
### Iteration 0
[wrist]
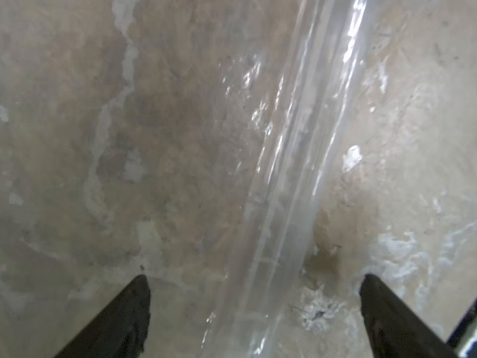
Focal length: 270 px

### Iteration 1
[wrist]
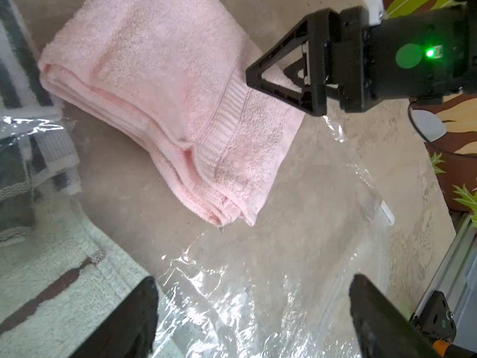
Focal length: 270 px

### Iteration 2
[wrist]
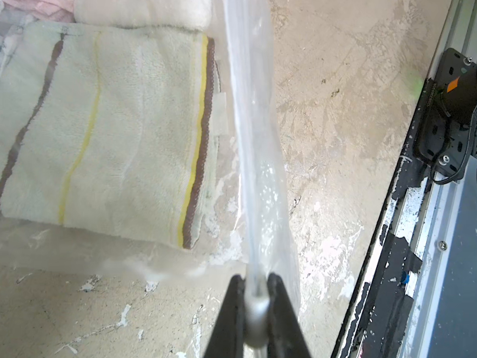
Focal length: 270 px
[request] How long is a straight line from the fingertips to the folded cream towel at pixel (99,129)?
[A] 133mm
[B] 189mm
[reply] B
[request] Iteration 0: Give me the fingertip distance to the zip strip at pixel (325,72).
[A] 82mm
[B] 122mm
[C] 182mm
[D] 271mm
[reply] A
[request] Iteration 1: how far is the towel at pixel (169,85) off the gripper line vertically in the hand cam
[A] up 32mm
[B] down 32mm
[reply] A
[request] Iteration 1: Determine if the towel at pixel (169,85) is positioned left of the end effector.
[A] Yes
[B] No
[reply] A
